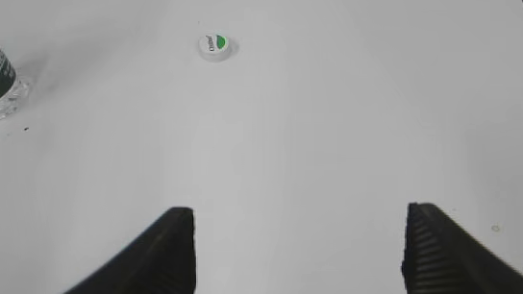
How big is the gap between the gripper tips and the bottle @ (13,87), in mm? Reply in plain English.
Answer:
411 mm.
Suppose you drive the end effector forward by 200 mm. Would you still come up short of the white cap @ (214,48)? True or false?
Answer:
true
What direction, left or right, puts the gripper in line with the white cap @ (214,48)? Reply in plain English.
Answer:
Left, judging by the image.
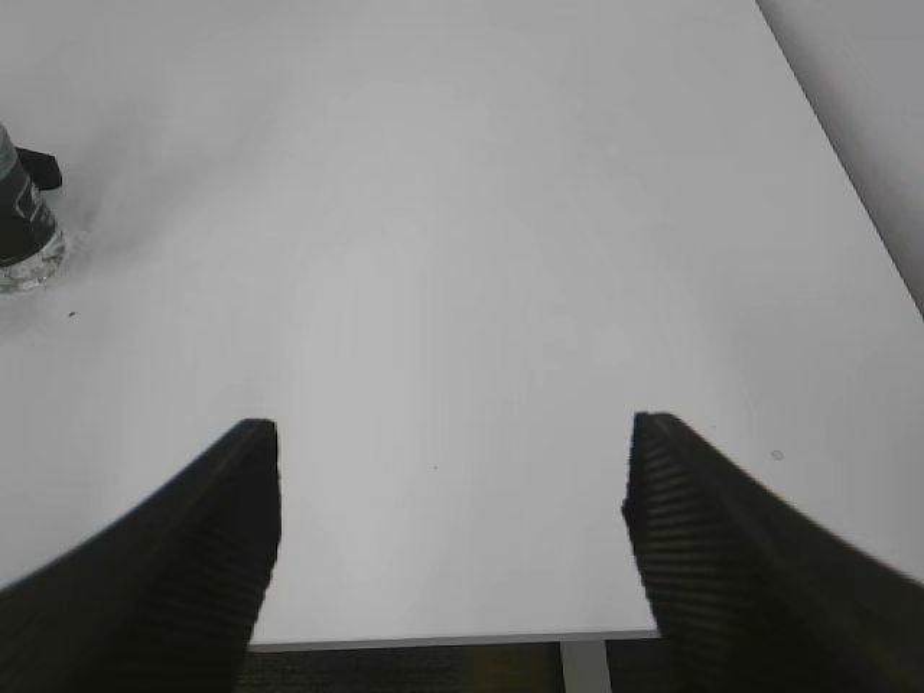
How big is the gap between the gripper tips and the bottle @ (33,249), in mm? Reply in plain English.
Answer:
399 mm.
